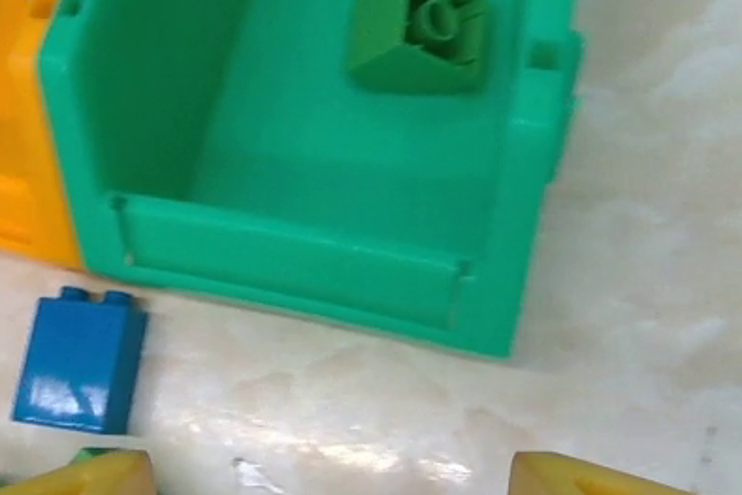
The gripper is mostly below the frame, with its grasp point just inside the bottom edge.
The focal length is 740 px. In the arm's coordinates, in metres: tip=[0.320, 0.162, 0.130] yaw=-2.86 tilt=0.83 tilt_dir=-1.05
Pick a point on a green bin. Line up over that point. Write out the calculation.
Green bin: pixel (292, 251)
Spot straight below the gripper: (439, 482)
Error right in the picture ≈ -0.030 m
Error up in the picture ≈ 0.055 m
Picture right, in the arm's axes = (cos(yaw), sin(yaw)) = (cos(-2.86), sin(-2.86)) = (-0.961, -0.278)
Picture up, in the arm's axes = (-sin(yaw), cos(yaw)) = (0.278, -0.961)
Move = error right × picture right + error up × picture up = -0.030 × (-0.961, -0.278) + 0.055 × (0.278, -0.961) = (0.044, -0.045) m
Target = tip + move = (0.320, 0.162) + (0.044, -0.045) = (0.364, 0.117) m
Length of the move = √(0.044² + (-0.045)²) = 0.063 m
Lined up before moving (within 0.02 m)? 0.063 ≥ 0.02, so no
